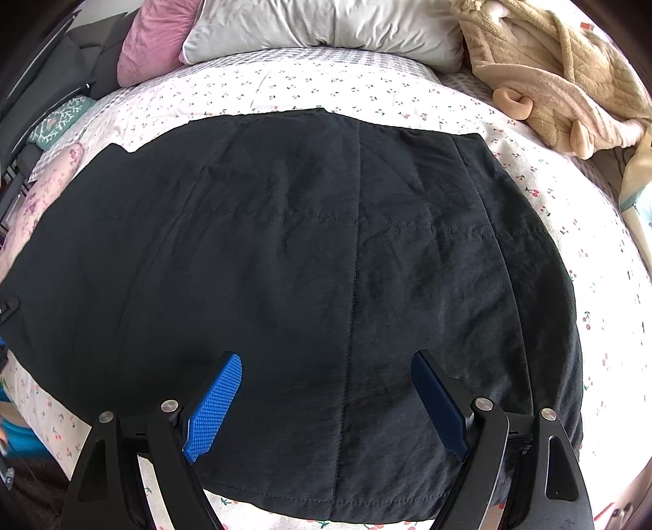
Input: In this picture, how far from the camera is the spot at pixel x=390, y=157? Report lengths in millimeters. A rough figure will do. Just the number.
Output: 202
Input: depth of the spot at pixel x=215, y=397
Report lengths in millimeters. A rough figure will do. Just the number.
Output: 82
Input: is the spot at pixel x=294, y=426 behind the spot at pixel x=382, y=228 depth-wise
Output: No.
Input: Let me know the depth of the spot at pixel x=141, y=199. Report lengths in millimeters. A rough figure will do. Just the number.
Output: 168
Input: Determine whether the spot at pixel x=303, y=170 is located at a distance greater than 110 mm from the camera.
Output: Yes.
